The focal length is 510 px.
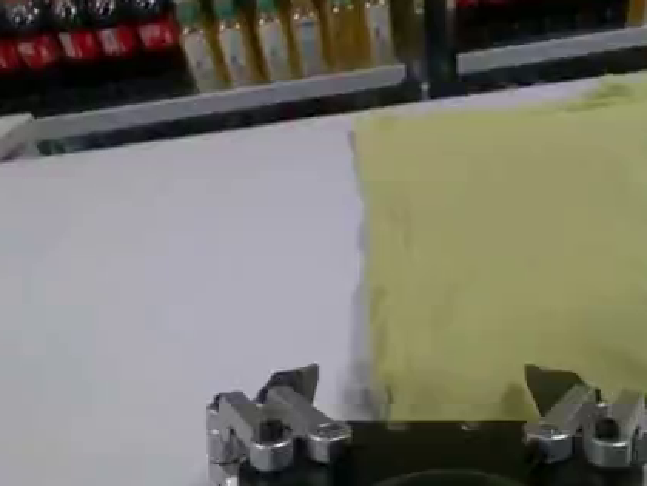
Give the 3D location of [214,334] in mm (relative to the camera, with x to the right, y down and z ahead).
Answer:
(-61, 53, 304)

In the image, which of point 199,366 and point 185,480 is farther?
point 199,366

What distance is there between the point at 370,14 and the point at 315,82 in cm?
17.8

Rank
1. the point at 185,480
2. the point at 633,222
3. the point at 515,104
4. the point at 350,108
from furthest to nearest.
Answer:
the point at 350,108, the point at 515,104, the point at 633,222, the point at 185,480

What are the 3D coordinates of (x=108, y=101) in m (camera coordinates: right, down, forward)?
(-0.421, -0.281, 1.078)

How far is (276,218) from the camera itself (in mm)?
417

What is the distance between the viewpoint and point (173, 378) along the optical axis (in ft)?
0.915

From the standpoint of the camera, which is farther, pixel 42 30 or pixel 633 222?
pixel 42 30

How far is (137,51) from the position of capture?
105.2 cm

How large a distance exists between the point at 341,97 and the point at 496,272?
1007 mm

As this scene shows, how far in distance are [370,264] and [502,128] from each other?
252 mm

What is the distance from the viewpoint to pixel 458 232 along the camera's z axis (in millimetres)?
350

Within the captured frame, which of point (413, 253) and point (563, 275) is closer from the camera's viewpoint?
point (563, 275)

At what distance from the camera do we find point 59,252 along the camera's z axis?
0.423 m

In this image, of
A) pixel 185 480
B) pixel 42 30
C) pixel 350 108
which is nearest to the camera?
pixel 185 480

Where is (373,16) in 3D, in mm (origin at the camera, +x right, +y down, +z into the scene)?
(105, -464, 1042)

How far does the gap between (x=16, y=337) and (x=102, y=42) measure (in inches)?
33.75

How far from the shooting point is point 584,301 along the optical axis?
0.267 m

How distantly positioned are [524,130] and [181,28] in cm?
79.7

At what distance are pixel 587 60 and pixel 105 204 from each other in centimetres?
127.3

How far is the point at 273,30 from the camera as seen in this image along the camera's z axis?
1.042m

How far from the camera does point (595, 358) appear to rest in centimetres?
23.5

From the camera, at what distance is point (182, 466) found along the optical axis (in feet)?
0.752
